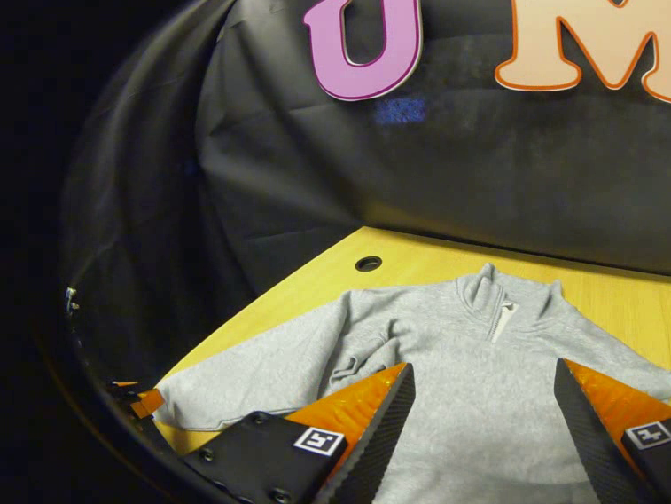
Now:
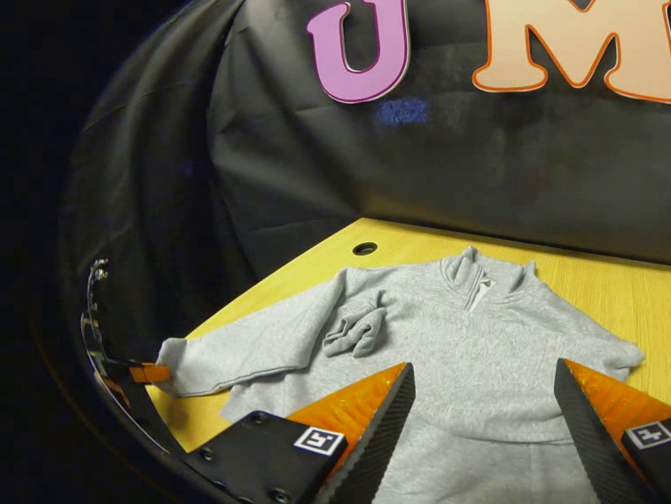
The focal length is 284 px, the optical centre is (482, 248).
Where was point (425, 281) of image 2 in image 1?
[440, 305]
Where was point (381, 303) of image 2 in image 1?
[393, 334]
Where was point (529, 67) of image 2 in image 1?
[560, 64]
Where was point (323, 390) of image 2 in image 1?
hidden
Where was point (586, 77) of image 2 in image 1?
[623, 78]
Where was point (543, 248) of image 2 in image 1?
[564, 263]
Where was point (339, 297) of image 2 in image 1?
[344, 325]
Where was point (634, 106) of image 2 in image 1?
[670, 112]
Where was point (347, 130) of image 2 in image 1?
[348, 131]
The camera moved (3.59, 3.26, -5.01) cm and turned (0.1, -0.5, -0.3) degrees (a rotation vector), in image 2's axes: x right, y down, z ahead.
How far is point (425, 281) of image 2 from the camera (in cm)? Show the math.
In image 1: (440, 305)
Lens distortion: too large to triangulate
Estimated depth: about 46.1 cm
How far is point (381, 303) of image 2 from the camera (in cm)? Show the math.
In image 1: (393, 334)
Lens distortion: too large to triangulate
Estimated depth: about 39.9 cm
